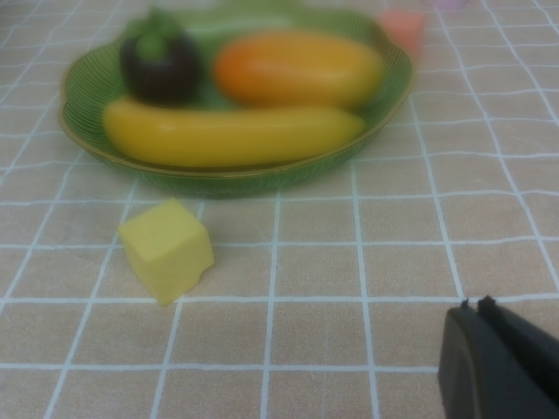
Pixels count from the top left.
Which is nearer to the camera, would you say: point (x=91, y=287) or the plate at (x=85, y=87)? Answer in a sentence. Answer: That would be point (x=91, y=287).
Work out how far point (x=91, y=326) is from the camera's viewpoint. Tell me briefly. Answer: Depth: 26.9 centimeters.
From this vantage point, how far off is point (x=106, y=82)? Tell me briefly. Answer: About 41.2 centimeters from the camera.
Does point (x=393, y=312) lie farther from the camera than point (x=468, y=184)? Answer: No.
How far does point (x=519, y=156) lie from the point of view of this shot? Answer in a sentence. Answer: It's about 34.7 centimeters away.
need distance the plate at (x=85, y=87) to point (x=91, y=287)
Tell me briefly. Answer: Approximately 17.5 centimeters.
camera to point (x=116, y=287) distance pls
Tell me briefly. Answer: Somewhere near 28.7 centimeters.
